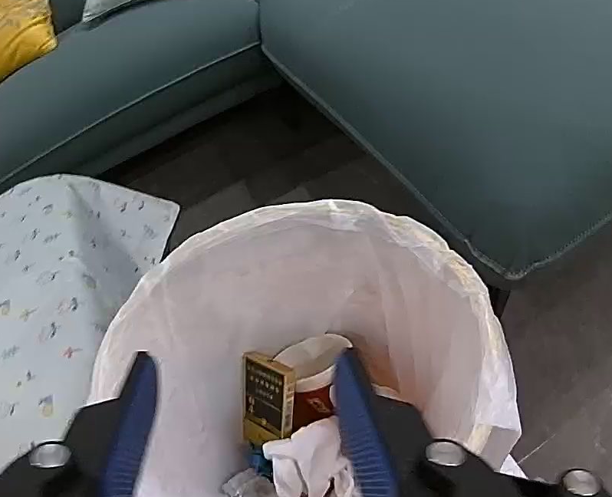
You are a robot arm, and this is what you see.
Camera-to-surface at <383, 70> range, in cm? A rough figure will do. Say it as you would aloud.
Sixty centimetres
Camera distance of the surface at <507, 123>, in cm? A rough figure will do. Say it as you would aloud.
Forty-nine centimetres
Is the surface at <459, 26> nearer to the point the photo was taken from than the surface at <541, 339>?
Yes
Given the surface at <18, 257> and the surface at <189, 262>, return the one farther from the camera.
The surface at <18, 257>
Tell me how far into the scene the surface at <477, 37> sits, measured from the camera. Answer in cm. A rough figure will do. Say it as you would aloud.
Fifty-eight centimetres
